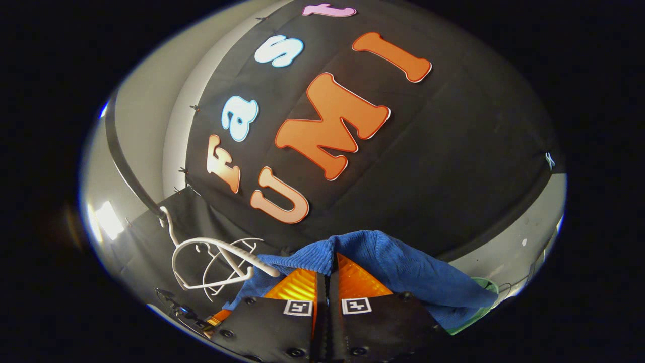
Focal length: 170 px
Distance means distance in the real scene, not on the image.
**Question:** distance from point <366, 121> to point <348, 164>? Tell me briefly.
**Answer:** Point <366, 121> and point <348, 164> sit about 20 cm from each other.

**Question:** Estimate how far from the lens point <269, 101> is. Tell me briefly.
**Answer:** The camera's distance to point <269, 101> comes out to 59 cm.

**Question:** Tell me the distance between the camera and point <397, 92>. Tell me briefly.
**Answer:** The camera sees point <397, 92> at a depth of 43 cm.

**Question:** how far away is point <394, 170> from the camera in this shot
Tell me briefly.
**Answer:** Measured from the camera, point <394, 170> is 57 cm away.

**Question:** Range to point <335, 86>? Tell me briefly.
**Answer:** The range from the camera to point <335, 86> is 49 cm.

